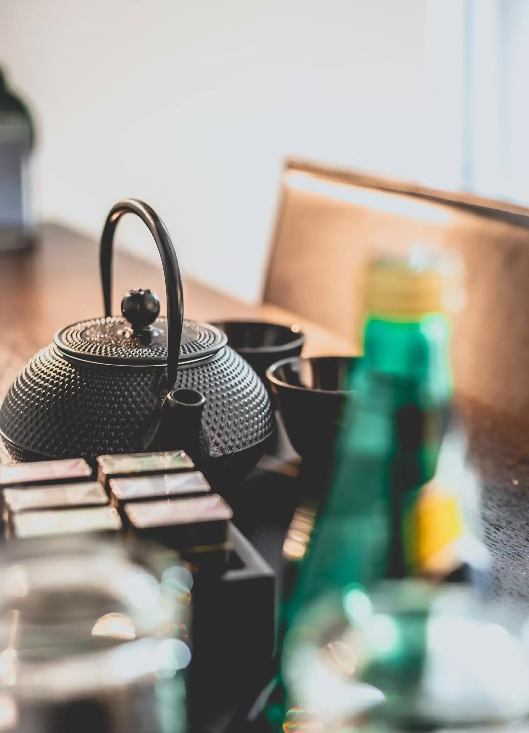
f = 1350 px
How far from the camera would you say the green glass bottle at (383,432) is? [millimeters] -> 462 millimeters.
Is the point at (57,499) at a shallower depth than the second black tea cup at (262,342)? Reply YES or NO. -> YES.
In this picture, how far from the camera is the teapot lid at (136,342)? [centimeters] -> 68 centimeters.
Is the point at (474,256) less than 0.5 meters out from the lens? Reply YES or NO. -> NO.
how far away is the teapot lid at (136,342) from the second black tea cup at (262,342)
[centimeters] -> 19 centimeters.
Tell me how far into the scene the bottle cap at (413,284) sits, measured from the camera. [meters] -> 0.42 meters.
